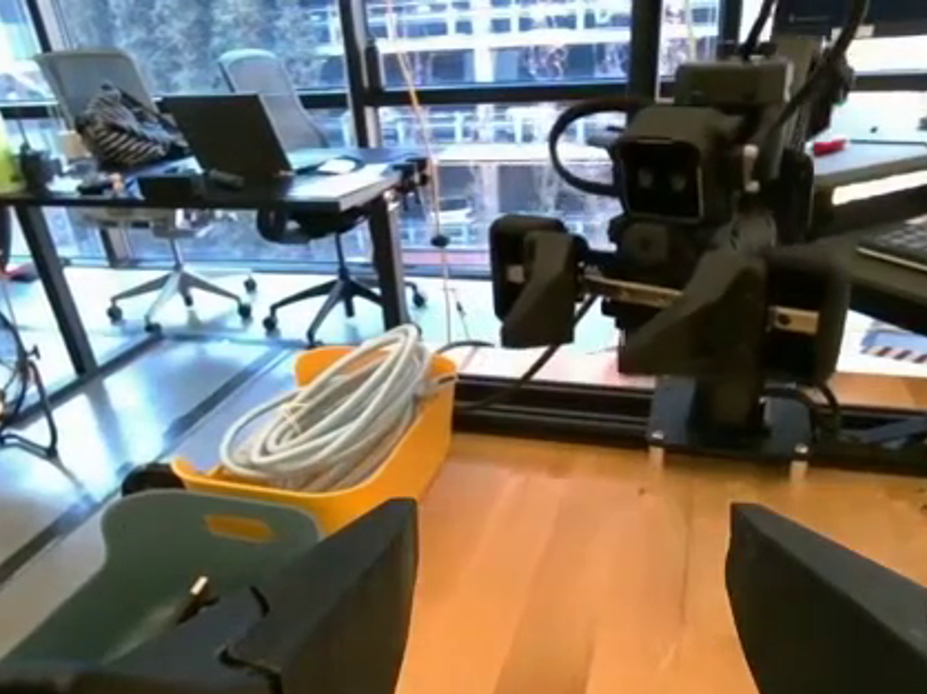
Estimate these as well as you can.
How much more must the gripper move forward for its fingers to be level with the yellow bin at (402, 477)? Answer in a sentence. Projected onto the approach axis, the distance from the fingertips to the yellow bin at (402, 477) comes to 341 mm.
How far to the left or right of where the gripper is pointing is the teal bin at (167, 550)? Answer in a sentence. To be in line with the teal bin at (167, 550), the fingertips should slide 216 mm left.
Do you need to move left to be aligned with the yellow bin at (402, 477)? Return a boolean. True
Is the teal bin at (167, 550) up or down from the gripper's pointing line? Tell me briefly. It's down.
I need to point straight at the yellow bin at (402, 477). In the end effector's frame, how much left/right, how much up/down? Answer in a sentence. It's 78 mm left and 155 mm down in the gripper's frame.
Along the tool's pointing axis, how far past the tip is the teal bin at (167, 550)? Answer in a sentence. The approach-axis offset between the TCP and the teal bin at (167, 550) is 284 mm.
